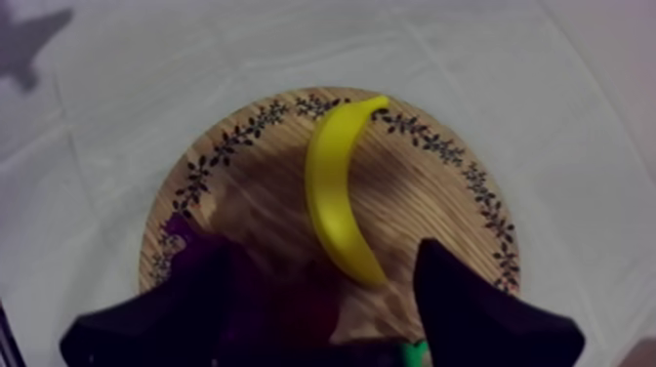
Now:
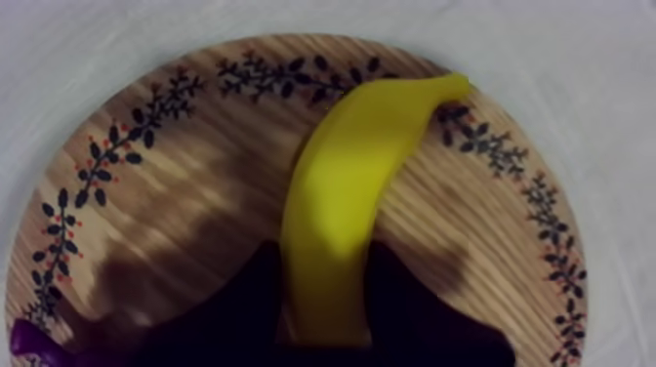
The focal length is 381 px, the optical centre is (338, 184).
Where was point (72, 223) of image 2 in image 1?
[206, 174]
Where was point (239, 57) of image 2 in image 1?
[306, 96]
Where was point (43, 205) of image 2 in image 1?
[188, 163]
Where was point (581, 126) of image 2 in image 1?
[508, 139]
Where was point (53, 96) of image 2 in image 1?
[196, 107]
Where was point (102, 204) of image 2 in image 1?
[227, 165]
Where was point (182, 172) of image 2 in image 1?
[274, 151]
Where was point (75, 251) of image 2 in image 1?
[206, 190]
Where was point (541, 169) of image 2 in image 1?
[473, 160]
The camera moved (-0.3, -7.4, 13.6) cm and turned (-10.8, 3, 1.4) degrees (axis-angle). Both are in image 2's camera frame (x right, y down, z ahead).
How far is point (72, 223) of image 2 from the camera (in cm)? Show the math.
Same point in image 1: (206, 174)
Lens distortion: too large to triangulate
Depth by eye ≈ 13.4 cm
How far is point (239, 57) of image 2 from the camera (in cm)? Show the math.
Same point in image 1: (306, 96)
Lens distortion: too large to triangulate
Depth by eye ≈ 14.9 cm
